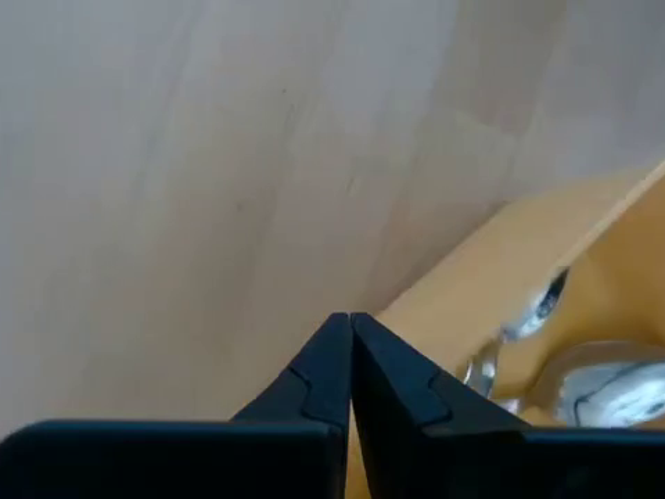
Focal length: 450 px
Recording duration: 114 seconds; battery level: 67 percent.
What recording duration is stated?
The stated recording duration is 114 seconds.
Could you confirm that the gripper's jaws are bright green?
The gripper's jaws are black, not bright green.
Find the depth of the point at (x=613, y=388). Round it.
19 cm
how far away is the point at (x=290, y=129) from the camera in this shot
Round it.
18 cm
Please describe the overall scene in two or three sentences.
A black gripper extends from the bottom of the view over a pale surface with a wood-like appearance. At the lower right is a yellow-orange container holding shiny, silver-coloured metallic objects. The image is somewhat blurred.
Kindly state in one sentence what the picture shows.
The picture shows a dark gripper near a yellow-orange container with reflective metallic items in it, on a pale wood-like surface.
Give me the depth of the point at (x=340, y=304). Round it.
19 cm
